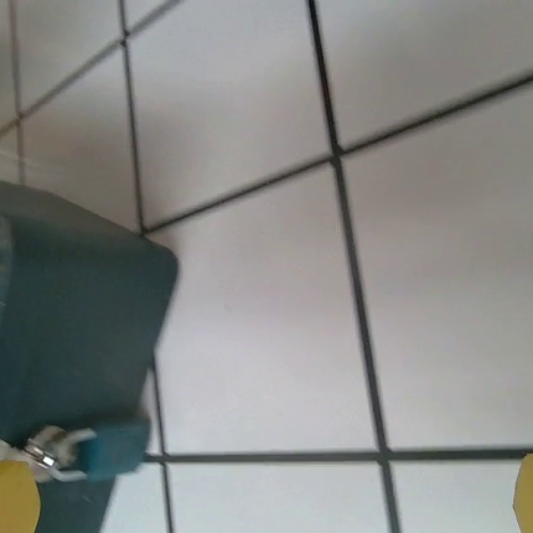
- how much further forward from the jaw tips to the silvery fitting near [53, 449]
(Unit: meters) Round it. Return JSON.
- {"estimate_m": 0.07}
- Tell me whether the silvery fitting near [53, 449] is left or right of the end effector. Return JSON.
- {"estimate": "left"}
